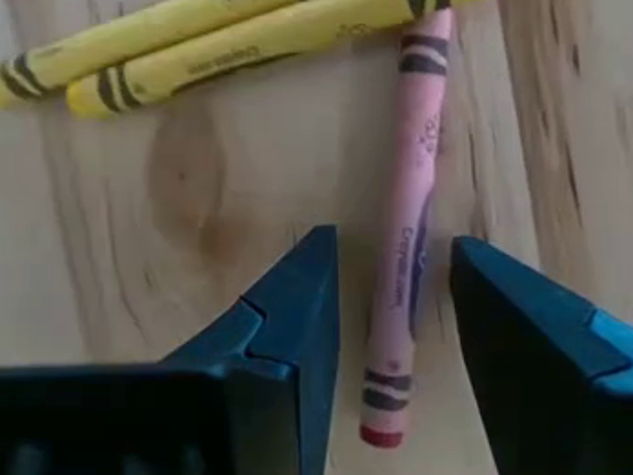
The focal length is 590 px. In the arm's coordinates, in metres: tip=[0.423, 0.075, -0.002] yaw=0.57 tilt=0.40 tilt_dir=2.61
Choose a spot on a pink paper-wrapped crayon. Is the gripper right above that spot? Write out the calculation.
Pink paper-wrapped crayon: pixel (410, 228)
Where the gripper would land: (411, 255)
Gap right in the picture ≈ 0.000 m
Gap up in the picture ≈ 0.006 m
Picture right, in the arm's axes = (cos(yaw), sin(yaw)) = (cos(0.57), sin(0.57)) = (0.842, 0.540)
Picture up, in the arm's axes = (-sin(yaw), cos(yaw)) = (-0.540, 0.842)
Move = gap right × picture right + gap up × picture up = 0.000 × (0.842, 0.540) + 0.006 × (-0.540, 0.842) = (-0.003, 0.005) m
Goal = tip + move = (0.423, 0.075) + (-0.003, 0.005) = (0.420, 0.080) m
Length of the move = √((-0.003)² + 0.005²) = 0.006 m
Lined up (within 0.02 m)? 0.006 < 0.02, so yes
